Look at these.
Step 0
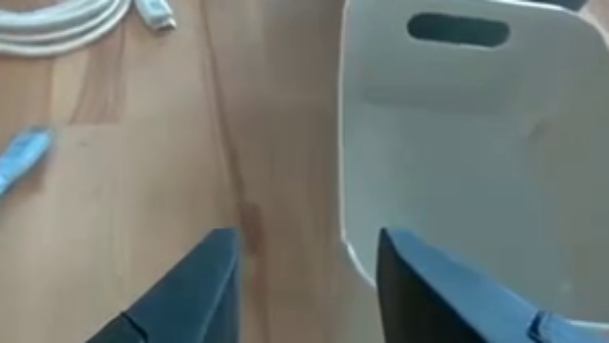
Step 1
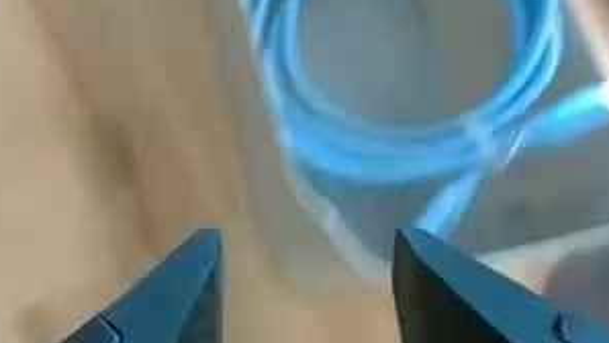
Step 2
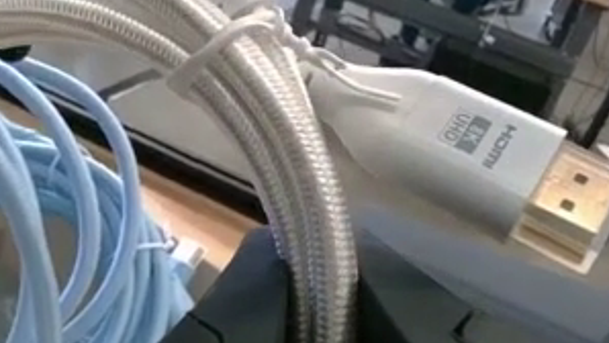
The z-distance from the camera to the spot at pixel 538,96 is 255.5 centimeters.
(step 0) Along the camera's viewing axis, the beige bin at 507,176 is 39.1 centimeters out.
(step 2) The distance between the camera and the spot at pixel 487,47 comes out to 262.8 centimeters.
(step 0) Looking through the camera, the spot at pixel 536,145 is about 40.3 centimeters away.
